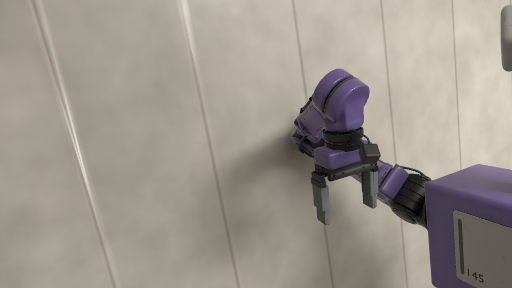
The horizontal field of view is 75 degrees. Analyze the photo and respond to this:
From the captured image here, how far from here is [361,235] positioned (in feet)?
3.557

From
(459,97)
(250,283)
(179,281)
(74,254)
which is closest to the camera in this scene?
(74,254)

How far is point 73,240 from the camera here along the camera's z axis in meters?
0.763

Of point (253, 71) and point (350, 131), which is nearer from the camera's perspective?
point (350, 131)

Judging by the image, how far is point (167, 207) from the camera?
835 mm

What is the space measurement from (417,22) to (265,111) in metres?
0.598

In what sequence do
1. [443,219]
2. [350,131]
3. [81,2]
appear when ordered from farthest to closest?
[81,2], [443,219], [350,131]

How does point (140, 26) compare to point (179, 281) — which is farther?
point (179, 281)

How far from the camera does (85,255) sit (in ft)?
2.547

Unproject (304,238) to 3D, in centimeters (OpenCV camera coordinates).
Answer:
(14.6, 28.4, 100.2)

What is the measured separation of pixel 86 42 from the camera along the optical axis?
28.57 inches

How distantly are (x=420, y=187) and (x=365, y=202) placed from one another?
20.1cm

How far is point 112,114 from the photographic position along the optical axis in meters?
0.762

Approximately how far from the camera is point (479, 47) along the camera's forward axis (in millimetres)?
1186

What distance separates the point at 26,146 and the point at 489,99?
1.467 meters

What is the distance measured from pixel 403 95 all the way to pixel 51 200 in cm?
103.2

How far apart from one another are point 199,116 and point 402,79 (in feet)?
2.200

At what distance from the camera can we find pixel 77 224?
2.501 feet

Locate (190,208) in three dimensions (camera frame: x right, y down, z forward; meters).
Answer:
(-0.169, 0.166, 0.858)

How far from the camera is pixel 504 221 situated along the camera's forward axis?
0.549m

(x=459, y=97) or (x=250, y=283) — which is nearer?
(x=250, y=283)

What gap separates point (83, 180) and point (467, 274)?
32.40 inches

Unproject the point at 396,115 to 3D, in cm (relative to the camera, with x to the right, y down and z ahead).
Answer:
(45.6, -9.2, 107.9)
